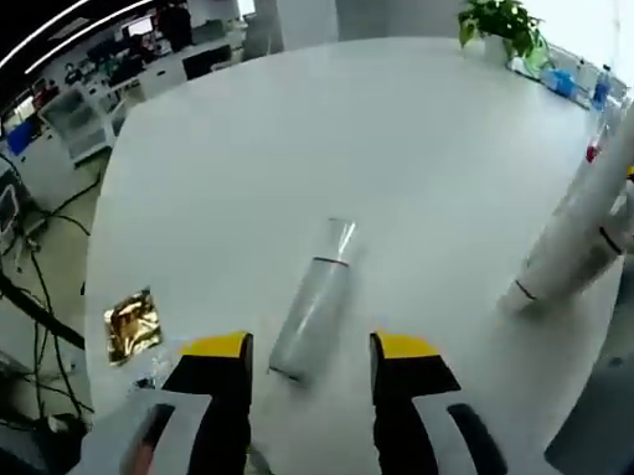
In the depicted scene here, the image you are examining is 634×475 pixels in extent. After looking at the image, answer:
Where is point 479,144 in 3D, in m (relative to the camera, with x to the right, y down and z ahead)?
(0.237, -0.129, 0.310)

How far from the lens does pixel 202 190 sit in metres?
0.296

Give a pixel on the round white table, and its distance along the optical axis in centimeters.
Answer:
(408, 129), 34.4 centimeters

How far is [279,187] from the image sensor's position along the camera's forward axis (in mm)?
282

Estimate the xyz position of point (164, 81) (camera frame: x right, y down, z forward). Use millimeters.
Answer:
(-1268, -1261, 1612)

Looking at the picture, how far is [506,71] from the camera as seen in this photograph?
630mm

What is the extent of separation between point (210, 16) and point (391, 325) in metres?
5.411

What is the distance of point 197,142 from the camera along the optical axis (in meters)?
0.387

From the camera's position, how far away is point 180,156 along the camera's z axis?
0.362 metres

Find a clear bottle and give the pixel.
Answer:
(315, 305)

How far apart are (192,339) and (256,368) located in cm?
5.7

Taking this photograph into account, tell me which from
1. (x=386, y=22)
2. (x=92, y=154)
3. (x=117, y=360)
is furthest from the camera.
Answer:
(x=386, y=22)

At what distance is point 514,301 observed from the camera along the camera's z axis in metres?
0.152

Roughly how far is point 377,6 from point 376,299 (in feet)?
11.845

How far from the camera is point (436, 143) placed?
31.6 centimetres

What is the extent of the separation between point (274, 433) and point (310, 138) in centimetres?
34.0

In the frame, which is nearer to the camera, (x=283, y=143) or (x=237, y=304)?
(x=237, y=304)

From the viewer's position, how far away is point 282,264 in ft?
0.715

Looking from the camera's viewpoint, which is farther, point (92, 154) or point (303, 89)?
point (92, 154)
